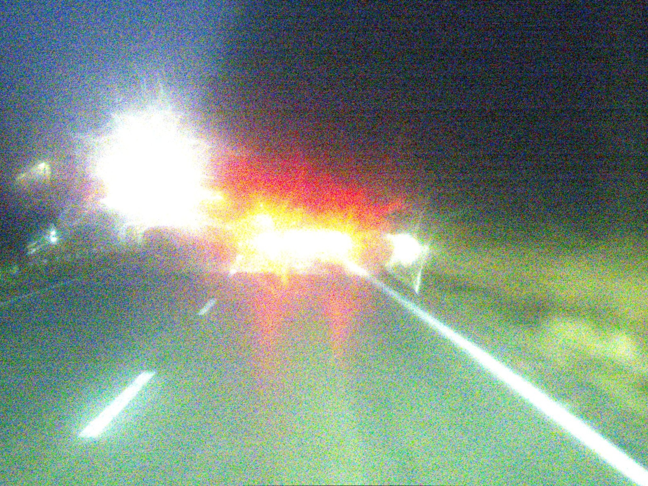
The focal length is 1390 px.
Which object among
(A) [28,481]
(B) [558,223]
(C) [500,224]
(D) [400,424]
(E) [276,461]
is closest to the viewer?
(A) [28,481]

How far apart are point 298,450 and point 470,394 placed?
10.7 ft

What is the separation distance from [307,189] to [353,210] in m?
1.07

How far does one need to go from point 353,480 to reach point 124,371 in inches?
214

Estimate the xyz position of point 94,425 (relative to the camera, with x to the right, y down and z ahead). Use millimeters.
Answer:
(-1652, 1307, 10043)

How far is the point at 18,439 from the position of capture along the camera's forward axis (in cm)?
935

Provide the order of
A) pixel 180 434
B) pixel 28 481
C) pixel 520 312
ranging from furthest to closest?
pixel 520 312, pixel 180 434, pixel 28 481

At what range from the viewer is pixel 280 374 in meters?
13.2

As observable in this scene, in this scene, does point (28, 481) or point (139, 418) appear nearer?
point (28, 481)

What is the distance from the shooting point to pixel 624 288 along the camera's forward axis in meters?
19.4

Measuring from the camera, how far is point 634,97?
24.2 meters

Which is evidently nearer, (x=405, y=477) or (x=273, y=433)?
(x=405, y=477)

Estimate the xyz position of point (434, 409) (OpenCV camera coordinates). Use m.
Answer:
(0.86, 1.28, 10.77)

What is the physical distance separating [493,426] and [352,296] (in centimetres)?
1922

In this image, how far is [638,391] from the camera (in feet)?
35.0

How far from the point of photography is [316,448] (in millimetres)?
9210

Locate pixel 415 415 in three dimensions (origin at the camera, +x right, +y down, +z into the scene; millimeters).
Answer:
(701, 1315, 10663)

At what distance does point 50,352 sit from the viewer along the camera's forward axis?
611 inches

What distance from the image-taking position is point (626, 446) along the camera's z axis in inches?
354

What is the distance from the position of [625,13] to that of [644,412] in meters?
15.9

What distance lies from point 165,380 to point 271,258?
16.4 m

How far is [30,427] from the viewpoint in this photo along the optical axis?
32.7 feet
